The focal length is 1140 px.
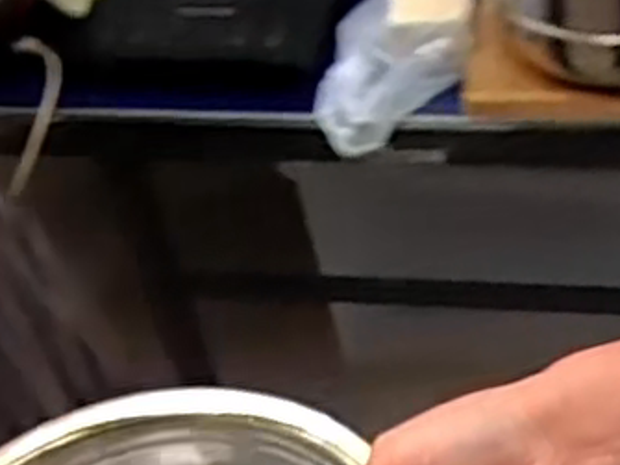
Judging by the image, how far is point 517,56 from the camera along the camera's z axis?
105.9 cm

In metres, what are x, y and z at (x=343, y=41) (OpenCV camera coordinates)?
(0.033, -0.189, 1.131)

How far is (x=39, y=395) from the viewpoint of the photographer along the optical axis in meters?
1.014

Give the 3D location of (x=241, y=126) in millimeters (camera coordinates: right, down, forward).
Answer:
(-67, -104, 1136)

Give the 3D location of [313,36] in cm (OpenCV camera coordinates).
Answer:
(0.4, -19.6, 113.9)

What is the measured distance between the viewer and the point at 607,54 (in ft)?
3.400

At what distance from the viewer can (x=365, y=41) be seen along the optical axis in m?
1.127

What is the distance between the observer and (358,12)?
1.133m

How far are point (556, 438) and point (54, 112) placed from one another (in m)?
0.837

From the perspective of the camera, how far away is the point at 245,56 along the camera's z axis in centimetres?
112.4

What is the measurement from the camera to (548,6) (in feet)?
3.503

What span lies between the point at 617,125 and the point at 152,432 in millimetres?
663

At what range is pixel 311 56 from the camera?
1124mm

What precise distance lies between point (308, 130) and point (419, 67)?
0.125 meters

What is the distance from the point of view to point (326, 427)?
1.580ft
